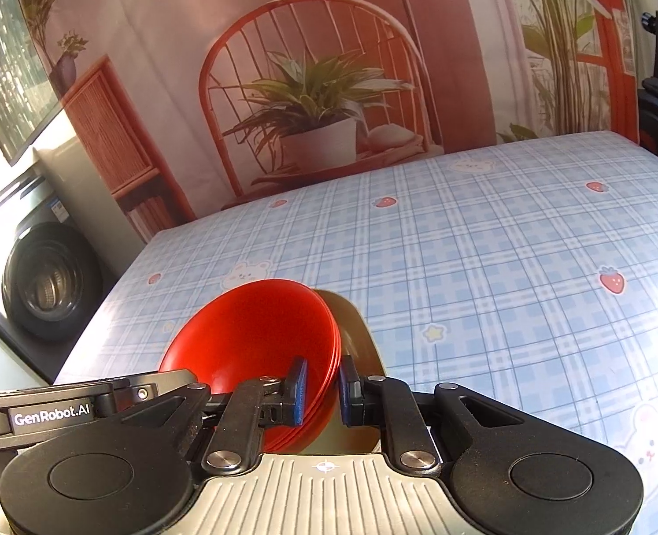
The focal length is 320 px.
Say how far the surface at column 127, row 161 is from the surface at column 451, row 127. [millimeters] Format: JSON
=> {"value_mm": 683}
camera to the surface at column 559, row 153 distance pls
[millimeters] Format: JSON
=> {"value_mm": 370}
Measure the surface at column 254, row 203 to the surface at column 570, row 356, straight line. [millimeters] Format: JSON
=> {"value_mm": 516}
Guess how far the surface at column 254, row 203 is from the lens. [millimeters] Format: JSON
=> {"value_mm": 562}
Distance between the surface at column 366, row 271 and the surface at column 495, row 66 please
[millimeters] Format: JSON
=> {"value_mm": 475}
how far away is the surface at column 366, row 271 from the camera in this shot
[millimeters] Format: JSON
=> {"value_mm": 313}
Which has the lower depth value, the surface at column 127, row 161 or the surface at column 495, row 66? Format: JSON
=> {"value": "surface at column 495, row 66"}
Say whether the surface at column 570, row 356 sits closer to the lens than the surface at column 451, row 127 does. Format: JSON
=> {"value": true}
